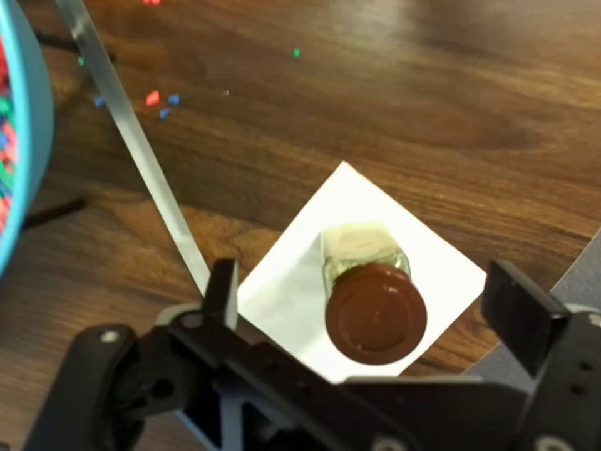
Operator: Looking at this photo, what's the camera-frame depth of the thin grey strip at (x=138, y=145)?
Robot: 10.2 in
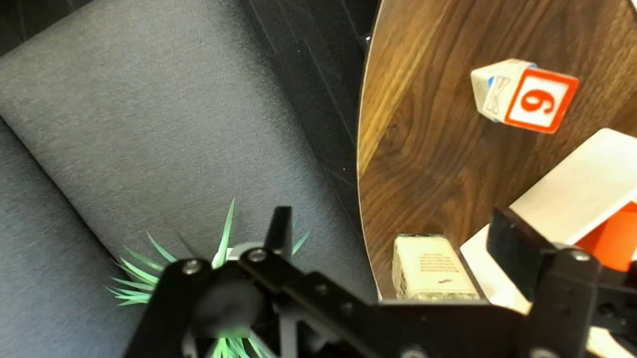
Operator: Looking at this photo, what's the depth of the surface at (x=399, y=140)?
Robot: 10.3 in
